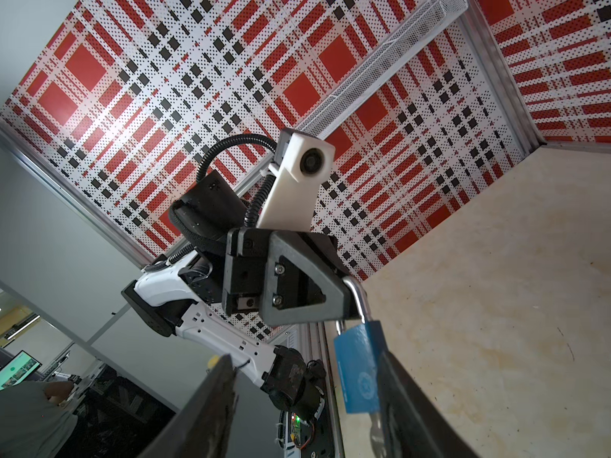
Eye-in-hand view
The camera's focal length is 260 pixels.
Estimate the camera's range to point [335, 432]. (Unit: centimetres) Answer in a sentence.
The camera is separated from point [335, 432] by 48.4 centimetres.
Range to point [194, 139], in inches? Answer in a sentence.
In this image, the depth of point [194, 139] is roughly 26.4 inches.
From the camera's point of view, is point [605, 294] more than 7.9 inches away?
yes
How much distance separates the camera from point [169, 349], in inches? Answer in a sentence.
Relative to the camera, point [169, 349] sits at a depth of 35.6 inches.
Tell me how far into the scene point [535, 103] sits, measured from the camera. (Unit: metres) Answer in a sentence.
The estimated depth of point [535, 103] from the camera is 0.624 metres.
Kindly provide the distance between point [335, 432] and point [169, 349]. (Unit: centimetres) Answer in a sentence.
distance from point [335, 432] to point [169, 349] is roughly 68.0 centimetres
